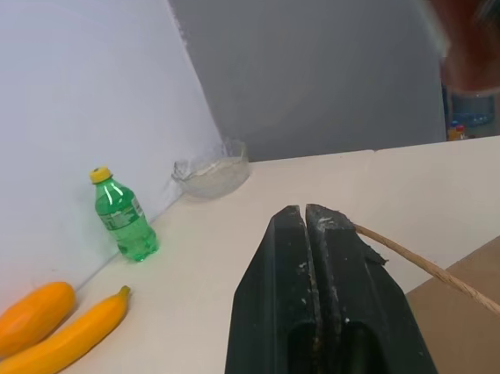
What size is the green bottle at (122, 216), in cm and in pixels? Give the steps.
Actual size ≈ 16.3 cm
Opposite edges: (96, 168), (144, 257)
Apparent size = √((144 − 96)² + (257 − 168)²) = 101 px
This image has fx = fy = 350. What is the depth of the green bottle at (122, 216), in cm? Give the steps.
Depth = focal length × actual size ÷ apparent size = 350 × 16.3 ÷ 101 = 56.5 cm
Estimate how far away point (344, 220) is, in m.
0.083
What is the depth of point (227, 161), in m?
0.793
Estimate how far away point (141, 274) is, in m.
0.536
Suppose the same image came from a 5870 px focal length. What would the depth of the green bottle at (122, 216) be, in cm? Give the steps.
Depth = focal length × actual size ÷ apparent size = 5870 × 16.3 ÷ 101 = 947.3 cm
